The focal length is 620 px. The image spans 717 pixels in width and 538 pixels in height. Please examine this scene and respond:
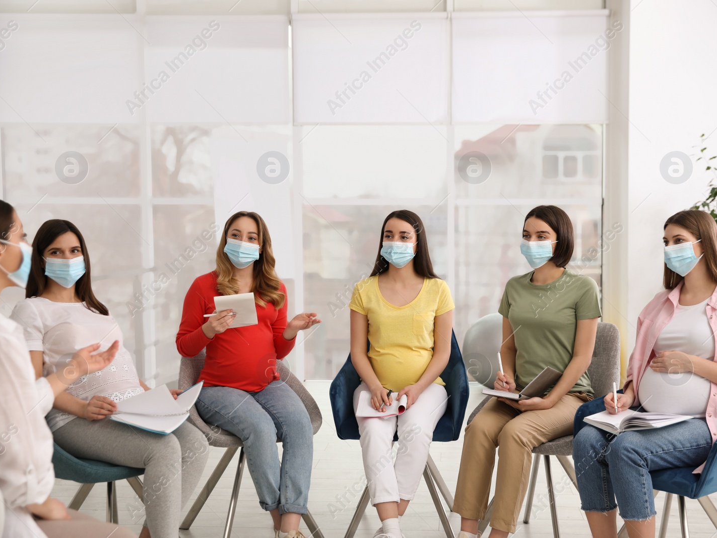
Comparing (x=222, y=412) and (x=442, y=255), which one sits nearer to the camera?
(x=222, y=412)

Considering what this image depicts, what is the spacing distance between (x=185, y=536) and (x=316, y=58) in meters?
3.71

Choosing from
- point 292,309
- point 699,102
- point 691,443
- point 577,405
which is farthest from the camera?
point 292,309

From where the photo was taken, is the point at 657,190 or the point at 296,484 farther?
the point at 657,190

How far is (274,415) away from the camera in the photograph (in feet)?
7.59

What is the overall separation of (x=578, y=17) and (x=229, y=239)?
375 centimetres

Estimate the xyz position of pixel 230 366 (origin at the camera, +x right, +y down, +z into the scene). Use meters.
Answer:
(-0.50, 0.38, 2.40)

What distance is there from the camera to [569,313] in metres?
2.29

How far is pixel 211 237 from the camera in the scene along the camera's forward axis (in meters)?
5.19

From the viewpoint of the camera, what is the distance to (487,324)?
3958 millimetres

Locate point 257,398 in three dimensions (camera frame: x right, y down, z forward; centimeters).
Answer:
(-39, 50, 240)

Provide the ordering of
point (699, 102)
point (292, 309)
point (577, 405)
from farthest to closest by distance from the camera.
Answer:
point (292, 309) → point (699, 102) → point (577, 405)

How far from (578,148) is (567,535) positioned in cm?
355

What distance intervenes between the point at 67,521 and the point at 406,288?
150 centimetres

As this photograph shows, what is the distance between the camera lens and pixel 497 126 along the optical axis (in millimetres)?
5233

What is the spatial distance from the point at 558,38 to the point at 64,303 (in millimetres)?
4217

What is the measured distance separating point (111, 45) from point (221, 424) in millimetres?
3897

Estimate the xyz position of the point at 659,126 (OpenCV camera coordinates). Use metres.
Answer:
(2.24, -1.06, 4.53)

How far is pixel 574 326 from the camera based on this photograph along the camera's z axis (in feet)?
7.53

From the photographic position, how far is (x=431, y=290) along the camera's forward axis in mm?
2487

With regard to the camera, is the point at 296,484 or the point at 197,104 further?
the point at 197,104

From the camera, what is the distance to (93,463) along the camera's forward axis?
1.93 meters

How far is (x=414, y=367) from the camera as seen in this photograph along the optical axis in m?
2.40
